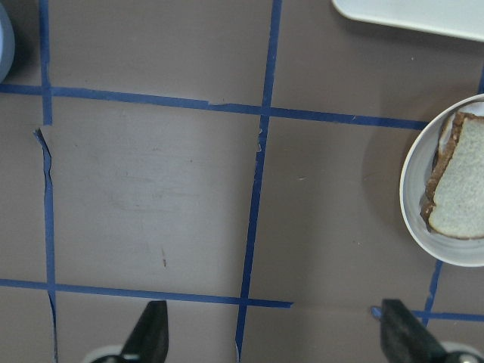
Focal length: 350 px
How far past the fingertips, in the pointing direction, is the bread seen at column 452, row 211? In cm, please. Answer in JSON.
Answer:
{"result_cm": 24.7}
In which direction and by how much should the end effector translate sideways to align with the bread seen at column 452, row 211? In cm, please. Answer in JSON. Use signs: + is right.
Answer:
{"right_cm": 22.6}
